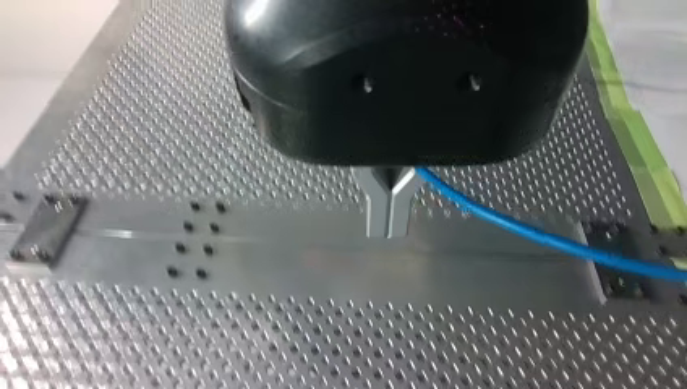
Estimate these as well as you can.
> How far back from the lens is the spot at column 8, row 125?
It's roughly 168.7 centimetres from the lens.
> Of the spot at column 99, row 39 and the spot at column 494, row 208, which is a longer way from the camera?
The spot at column 99, row 39.
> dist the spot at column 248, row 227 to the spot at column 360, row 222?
Somewhere around 12.8 centimetres.
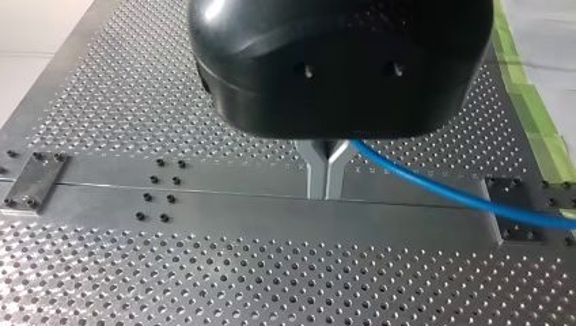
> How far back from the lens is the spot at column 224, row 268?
It's roughly 47.8 centimetres from the lens.
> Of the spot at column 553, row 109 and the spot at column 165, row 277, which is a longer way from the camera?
The spot at column 553, row 109.
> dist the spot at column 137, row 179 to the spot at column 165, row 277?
Somewhere around 15.6 centimetres.
